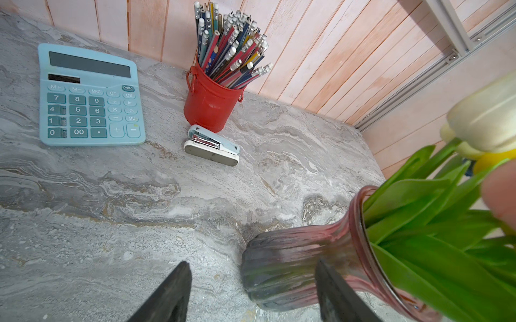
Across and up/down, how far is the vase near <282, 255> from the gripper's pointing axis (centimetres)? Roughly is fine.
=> right by 3 centimetres and down by 10 centimetres
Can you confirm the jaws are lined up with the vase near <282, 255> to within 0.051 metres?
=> no
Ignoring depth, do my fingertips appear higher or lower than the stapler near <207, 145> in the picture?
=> lower
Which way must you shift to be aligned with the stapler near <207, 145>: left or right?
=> left
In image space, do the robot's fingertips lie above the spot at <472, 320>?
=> yes
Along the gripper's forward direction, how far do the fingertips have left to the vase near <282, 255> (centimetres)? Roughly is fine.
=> 8 centimetres
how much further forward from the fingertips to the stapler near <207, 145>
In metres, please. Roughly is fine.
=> 0.24 metres
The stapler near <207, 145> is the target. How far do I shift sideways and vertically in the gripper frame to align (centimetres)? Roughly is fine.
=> left by 8 centimetres and down by 3 centimetres
